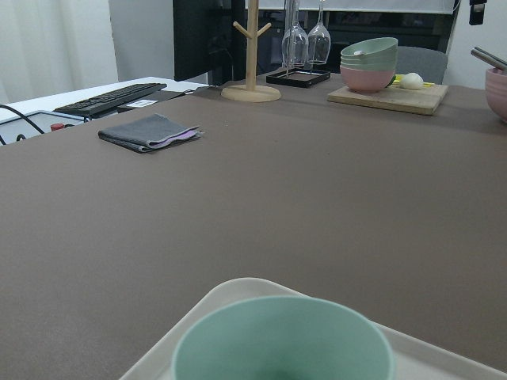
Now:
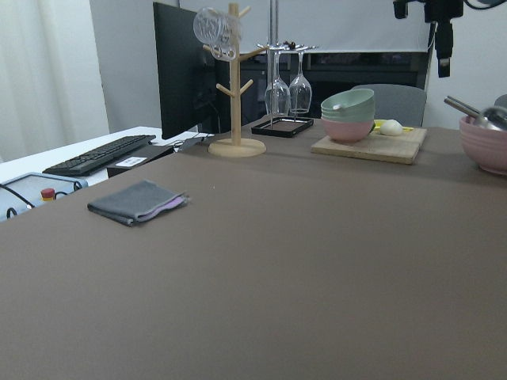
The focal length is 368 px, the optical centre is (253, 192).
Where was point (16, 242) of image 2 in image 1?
[25, 160]
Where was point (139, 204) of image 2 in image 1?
[151, 134]
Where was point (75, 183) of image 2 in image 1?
[85, 119]
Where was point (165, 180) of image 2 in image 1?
[177, 117]
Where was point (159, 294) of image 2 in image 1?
[172, 208]
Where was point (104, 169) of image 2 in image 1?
[114, 111]
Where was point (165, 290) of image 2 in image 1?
[177, 206]
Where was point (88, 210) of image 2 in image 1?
[99, 137]
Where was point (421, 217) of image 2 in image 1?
[441, 159]
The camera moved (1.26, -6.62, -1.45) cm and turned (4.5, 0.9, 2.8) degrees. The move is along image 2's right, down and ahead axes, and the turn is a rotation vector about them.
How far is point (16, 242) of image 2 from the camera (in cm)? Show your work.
In image 1: (25, 160)
Lens distortion: small
With the camera's turn undone = (25, 160) rotated by (-4.5, -0.9, -2.8) degrees = (17, 200)
Disparity in y = 200 - 242 = -42 px
Pixels from centre = 200 - 192 = 8 px
Depth = (focal length * move down - pixels from centre * move ahead) / disparity = (368 * (-6.62) - 8 * (-1.45)) / (-42) = (-2436.16 - (-11.6)) / (-42) = -2424.56 / (-42) = 57.7 cm
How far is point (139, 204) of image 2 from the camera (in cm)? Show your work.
In image 1: (151, 134)
Lens distortion: small
With the camera's turn undone = (151, 134) rotated by (-4.5, -0.9, -2.8) degrees = (144, 168)
Disparity in y = 168 - 204 = -36 px
Pixels from centre = 168 - 192 = -24 px
Depth = (focal length * move down - pixels from centre * move ahead) / disparity = (368 * (-6.62) - (-24) * (-1.45)) / (-36) = (-2436.16 - 34.8) / (-36) = -2470.96 / (-36) = 68.6 cm
